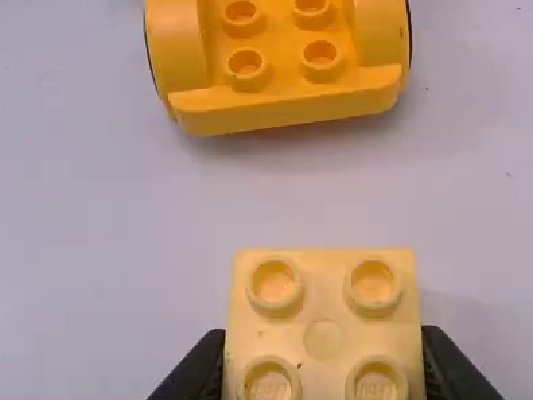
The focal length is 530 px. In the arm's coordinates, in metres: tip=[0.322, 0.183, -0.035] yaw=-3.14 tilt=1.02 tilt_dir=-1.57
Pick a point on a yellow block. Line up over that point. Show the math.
Yellow block: pixel (322, 375)
Spot straight below the gripper: (329, 358)
Gap right in the picture ≈ -0.001 m
Gap up in the picture ≈ -0.006 m
Picture right, in the arm's axes = (cos(yaw), sin(yaw)) = (cos(-3.14), sin(-3.14)) = (-1.000, -0.002)
Picture up, in the arm's axes = (-sin(yaw), cos(yaw)) = (0.002, -1.000)
Move = gap right · picture right + gap up · picture up = -0.001 · (-1.000, -0.002) + (-0.006) · (0.002, -1.000) = (0.001, 0.006) m
Goal = tip + move = (0.322, 0.183) + (0.001, 0.006) = (0.323, 0.189) m
Length of the move = √(0.001² + 0.006²) = 0.006 m
Lined up before moving (within 0.02 m)? 0.006 < 0.02, so yes
